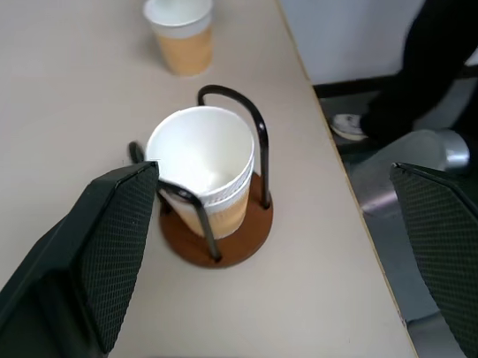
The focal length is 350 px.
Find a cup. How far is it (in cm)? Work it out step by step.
Location: (177, 12)
Edges: (154, 31), (211, 31)
Span in pixels = 211 − 154 = 57 px
Actual span ≈ 6.1 cm
Distance = focal length × actual span / span in pixels = 350 × 6.1 / 57 = 37.5 cm
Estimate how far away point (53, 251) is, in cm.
6.0
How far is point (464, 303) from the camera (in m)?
0.072
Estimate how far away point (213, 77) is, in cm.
41.5
